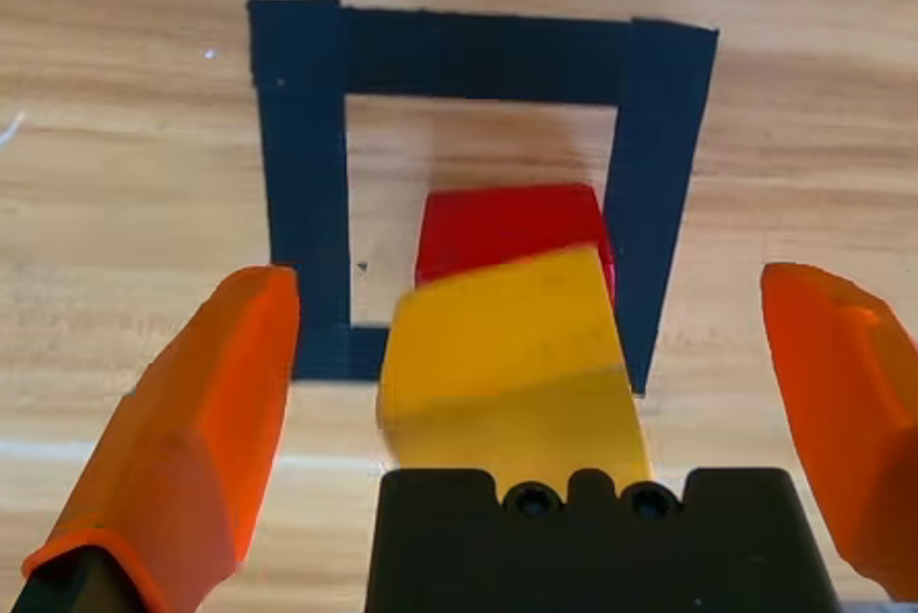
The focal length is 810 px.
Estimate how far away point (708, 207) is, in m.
0.198
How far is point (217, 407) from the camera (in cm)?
10.6
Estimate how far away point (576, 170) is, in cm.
19.3
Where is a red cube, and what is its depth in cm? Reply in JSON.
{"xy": [487, 226], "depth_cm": 17.7}
